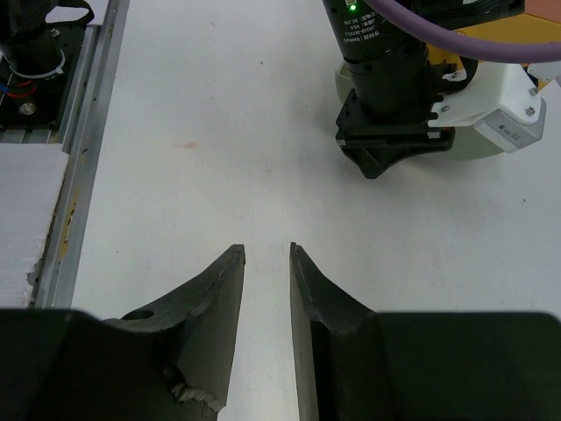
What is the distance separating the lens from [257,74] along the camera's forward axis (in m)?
0.505

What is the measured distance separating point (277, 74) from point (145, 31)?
8.65 inches

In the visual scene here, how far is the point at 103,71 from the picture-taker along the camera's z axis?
0.480 metres

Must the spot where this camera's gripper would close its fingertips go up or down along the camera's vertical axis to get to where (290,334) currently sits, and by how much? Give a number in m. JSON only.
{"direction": "down", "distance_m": 0.099}

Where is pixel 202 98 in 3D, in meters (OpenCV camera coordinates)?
(-0.107, -0.160, 0.470)

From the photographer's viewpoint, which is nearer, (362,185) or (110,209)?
(110,209)

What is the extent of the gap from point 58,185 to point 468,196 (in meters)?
0.492

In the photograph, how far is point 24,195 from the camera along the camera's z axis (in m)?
0.373

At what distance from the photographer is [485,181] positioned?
1.470 ft

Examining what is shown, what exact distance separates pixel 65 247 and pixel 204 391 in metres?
0.347

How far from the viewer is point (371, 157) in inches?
13.63

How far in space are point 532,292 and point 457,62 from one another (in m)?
0.272

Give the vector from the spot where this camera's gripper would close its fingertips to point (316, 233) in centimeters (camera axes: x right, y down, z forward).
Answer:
(4.7, 0.4, 23.9)

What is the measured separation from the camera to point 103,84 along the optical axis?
1.535ft

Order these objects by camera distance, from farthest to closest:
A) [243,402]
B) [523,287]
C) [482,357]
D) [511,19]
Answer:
[523,287] → [511,19] → [243,402] → [482,357]

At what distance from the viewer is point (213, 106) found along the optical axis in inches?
18.29

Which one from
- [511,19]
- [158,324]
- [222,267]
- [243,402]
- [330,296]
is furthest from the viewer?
[511,19]

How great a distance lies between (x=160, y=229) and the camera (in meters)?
0.371

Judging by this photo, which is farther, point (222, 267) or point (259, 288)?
point (259, 288)

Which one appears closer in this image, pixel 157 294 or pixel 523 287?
pixel 157 294

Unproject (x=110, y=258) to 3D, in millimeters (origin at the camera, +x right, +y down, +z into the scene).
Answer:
(-174, 44, 350)

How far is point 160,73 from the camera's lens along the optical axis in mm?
486

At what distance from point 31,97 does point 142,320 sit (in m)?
0.494

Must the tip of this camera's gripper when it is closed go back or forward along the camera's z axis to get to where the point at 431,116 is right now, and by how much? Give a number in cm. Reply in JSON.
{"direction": "forward", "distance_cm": 11.5}

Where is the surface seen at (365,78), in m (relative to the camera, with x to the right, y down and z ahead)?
(0.065, -0.106, 0.265)

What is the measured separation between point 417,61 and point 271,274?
23.4 centimetres

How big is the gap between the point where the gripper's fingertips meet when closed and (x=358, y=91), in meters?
0.195
